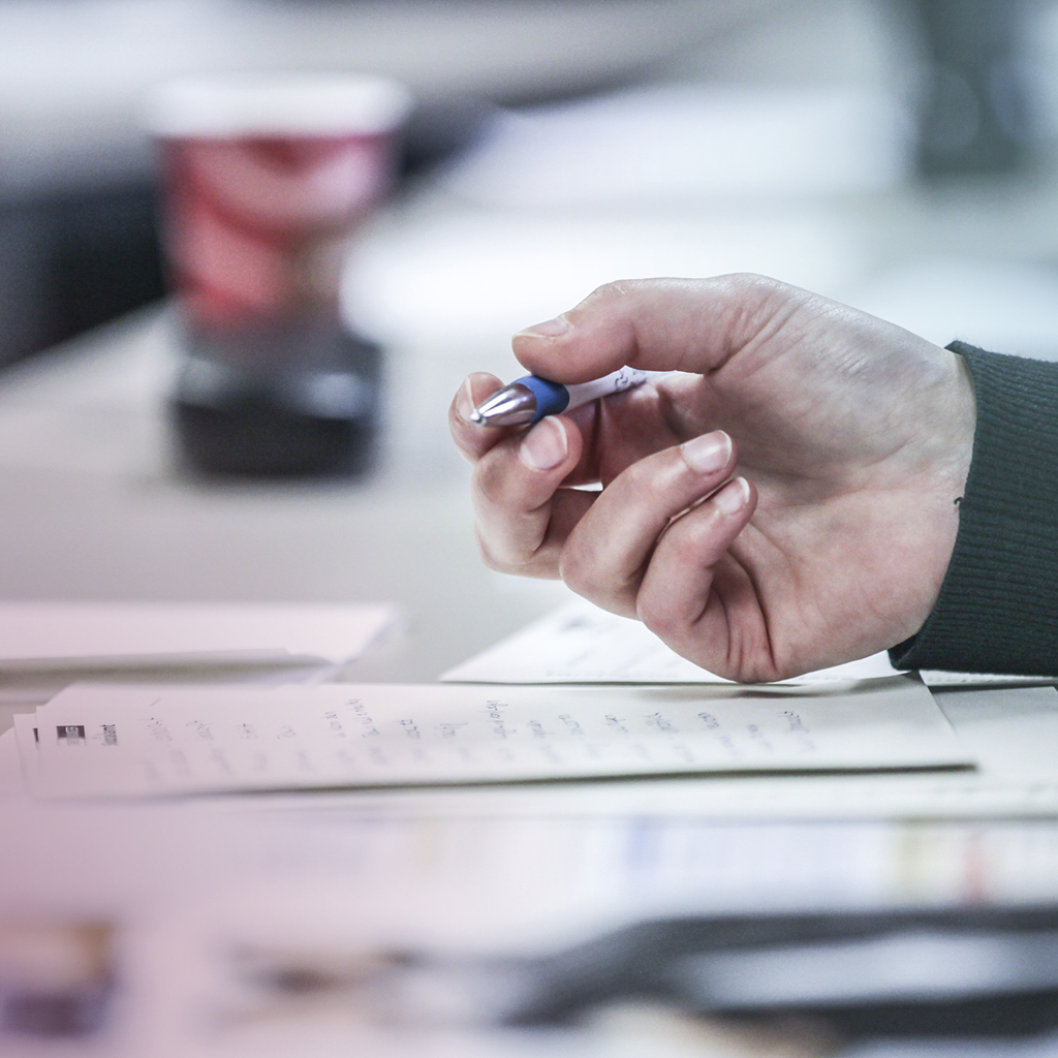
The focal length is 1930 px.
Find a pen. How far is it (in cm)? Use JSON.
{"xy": [550, 397], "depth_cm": 43.7}
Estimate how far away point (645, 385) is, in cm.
48.1
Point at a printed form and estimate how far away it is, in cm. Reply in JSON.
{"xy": [468, 736], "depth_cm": 39.9}
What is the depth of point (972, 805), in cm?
37.3
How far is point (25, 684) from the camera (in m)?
0.442
